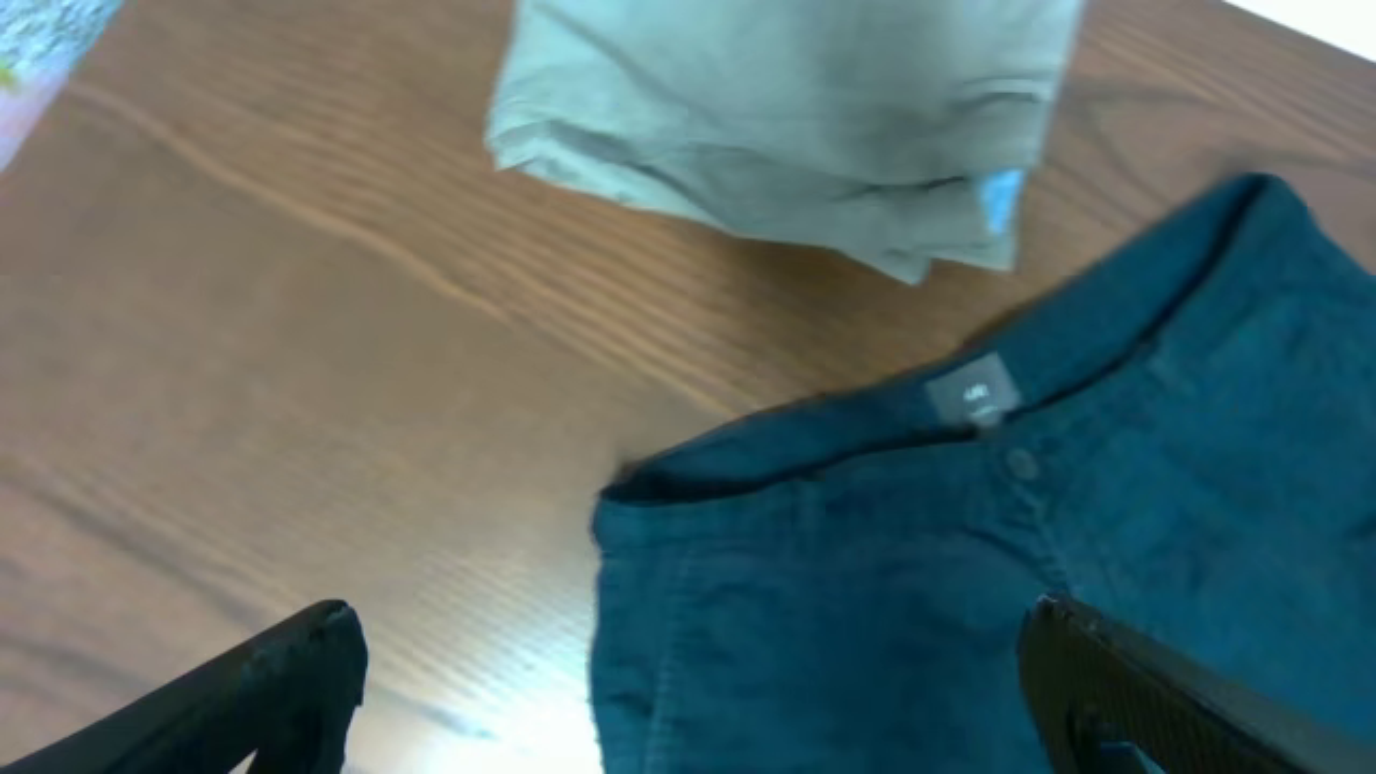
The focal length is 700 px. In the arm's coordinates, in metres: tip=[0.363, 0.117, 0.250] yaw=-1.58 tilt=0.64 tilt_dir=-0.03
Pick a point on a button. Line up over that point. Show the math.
Button: pixel (1022, 465)
Going straight down, the gripper lands at: (680, 551)
Offset right in the image ≈ 0.176 m
Offset up in the image ≈ 0.045 m
Image right, in the arm's axes = (cos(yaw), sin(yaw)) = (cos(-1.58), sin(-1.58)) = (-0.009, -1.000)
Image up, in the arm's axes = (-sin(yaw), cos(yaw)) = (1.000, -0.009)
Move = offset right × image right + offset up × image up = 0.176 × (-0.009, -1.000) + 0.045 × (1.000, -0.009) = (0.043, -0.176) m
New position = tip + move = (0.363, 0.117) + (0.043, -0.176) = (0.406, -0.059) m
Distance to move = √(0.043² + (-0.176)²) = 0.181 m
Lined up already (within 0.02 m)? 0.181 ≥ 0.02, so no
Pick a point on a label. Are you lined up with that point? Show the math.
Label: pixel (979, 396)
Going straight down, the gripper lands at: (680, 551)
Offset right in the image ≈ 0.155 m
Offset up in the image ≈ 0.079 m
Image right, in the arm's axes = (cos(yaw), sin(yaw)) = (cos(-1.58), sin(-1.58)) = (-0.009, -1.000)
Image up, in the arm's axes = (-sin(yaw), cos(yaw)) = (1.000, -0.009)
Move = offset right × image right + offset up × image up = 0.155 × (-0.009, -1.000) + 0.079 × (1.000, -0.009) = (0.078, -0.156) m
New position = tip + move = (0.363, 0.117) + (0.078, -0.156) = (0.441, -0.039) m
Distance to move = √(0.078² + (-0.156)²) = 0.174 m
Lined up (within 0.02 m)? 0.174 ≥ 0.02, so no
